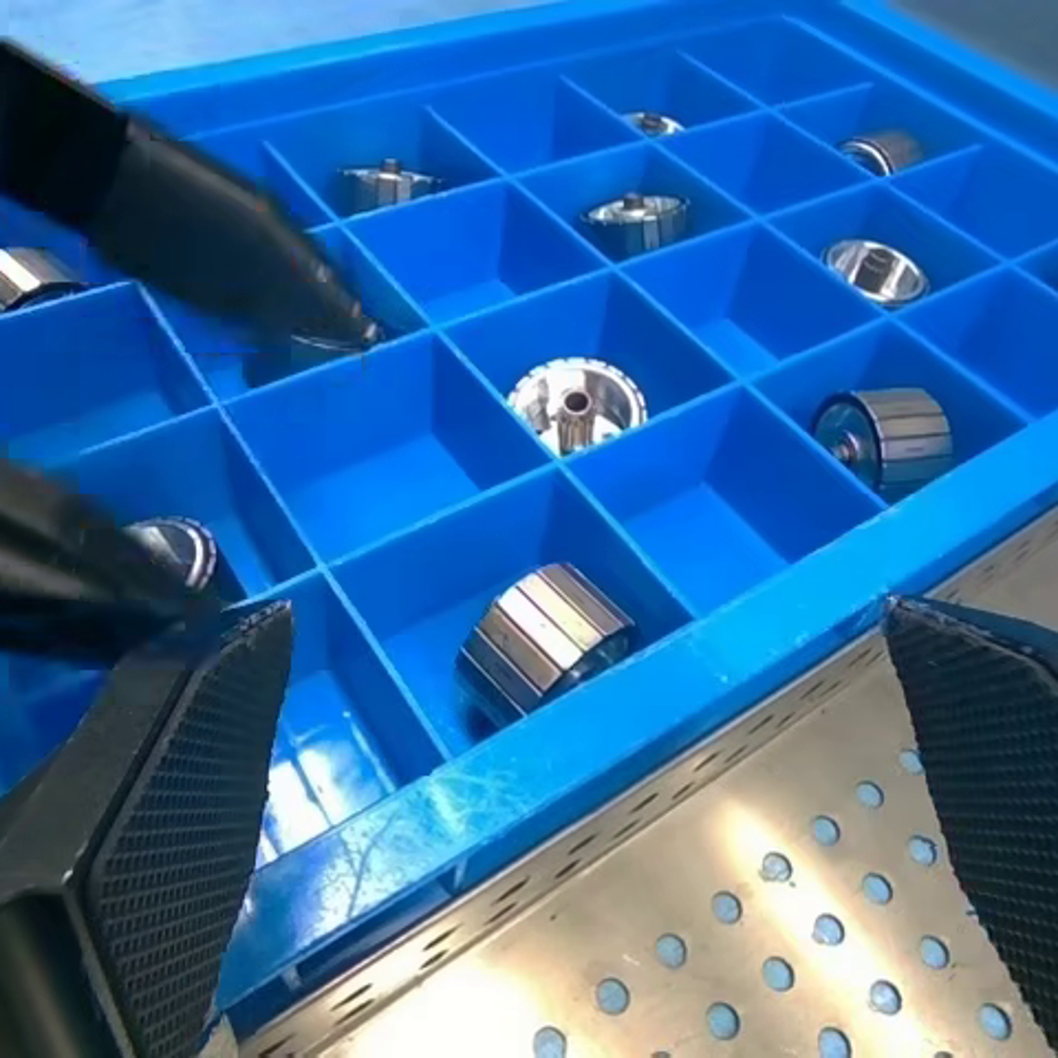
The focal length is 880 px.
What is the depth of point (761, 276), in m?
0.27
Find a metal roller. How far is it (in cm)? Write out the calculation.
Pixel: (549, 633)
Edge pixels: (462, 682), (608, 599)
Apparent size = √((608 - 462)² + (682 - 599)²) = 168 px
True size ≈ 3.4 cm
Depth = focal length · true size / apparent size = 880 · 3.4 / 168 = 17.8 cm
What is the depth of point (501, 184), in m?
0.27
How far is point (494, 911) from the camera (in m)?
0.16
